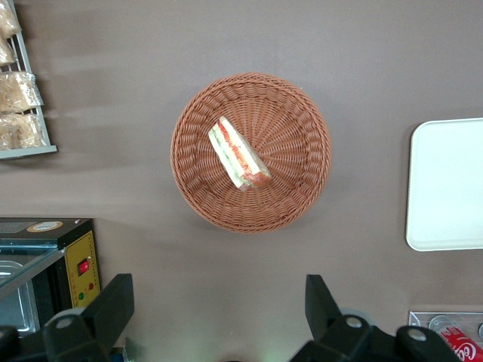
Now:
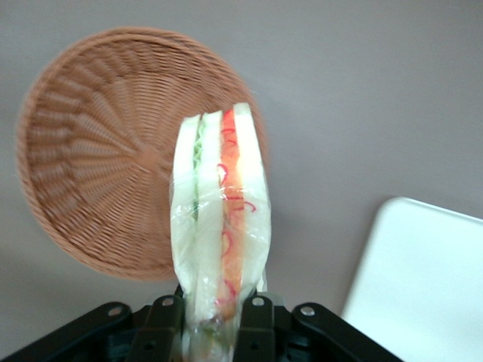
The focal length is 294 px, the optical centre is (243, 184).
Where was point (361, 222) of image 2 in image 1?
[401, 148]
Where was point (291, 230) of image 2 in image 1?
[354, 169]
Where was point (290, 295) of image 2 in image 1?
[367, 212]
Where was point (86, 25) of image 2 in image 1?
[180, 85]
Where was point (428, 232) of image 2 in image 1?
[451, 139]
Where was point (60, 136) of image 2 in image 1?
[191, 161]
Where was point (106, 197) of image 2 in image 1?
[229, 189]
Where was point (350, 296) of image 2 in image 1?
[408, 200]
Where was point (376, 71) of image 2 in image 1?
[380, 42]
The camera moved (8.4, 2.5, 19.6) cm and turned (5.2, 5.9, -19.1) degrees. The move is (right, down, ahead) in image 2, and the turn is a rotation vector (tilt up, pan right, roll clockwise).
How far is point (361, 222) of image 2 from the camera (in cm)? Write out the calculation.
In image 1: (401, 148)
Lens distortion: small
Corrected for the turn = (401, 148) rotated by (-5.2, -5.9, 19.1) degrees = (363, 222)
Disparity in x = 363 − 361 = 2 px, too small to triangulate
Estimated depth ≈ 40.1 cm
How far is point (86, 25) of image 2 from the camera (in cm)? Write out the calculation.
In image 1: (180, 85)
Lens distortion: small
Corrected for the turn = (180, 85) rotated by (-5.2, -5.9, 19.1) degrees = (182, 92)
Disparity in x = 182 − 86 = 96 px
Pixels from centre = 182 − 243 = -61 px
Depth = (focal length × move right − pixels from centre × move ahead) ÷ disparity = (294 × 8.4 − (-61) × 19.6) ÷ 96 = (2469.6 − (-1195.6)) ÷ 96 = 3665.2 ÷ 96 = 38.2 cm
